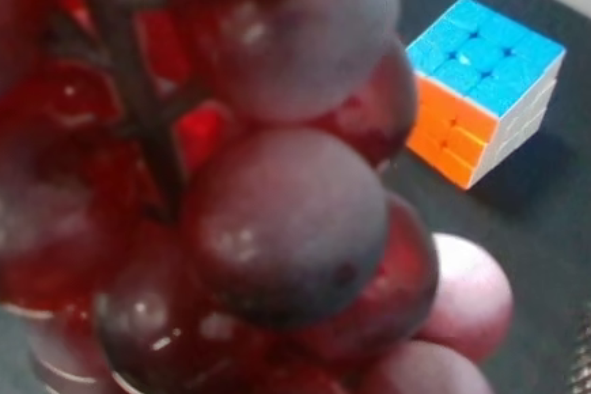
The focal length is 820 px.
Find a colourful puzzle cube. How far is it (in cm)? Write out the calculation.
Location: (485, 72)
Endpoints: (433, 166), (509, 19)
Apparent size = √((509 − 433)² + (166 − 19)²) = 165 px
Real size ≈ 7.2 cm
Distance from the camera = focal length × real size / apparent size = 820 × 7.2 / 165 = 35.8 cm
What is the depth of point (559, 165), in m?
0.38
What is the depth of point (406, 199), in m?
0.37
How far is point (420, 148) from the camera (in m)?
0.38
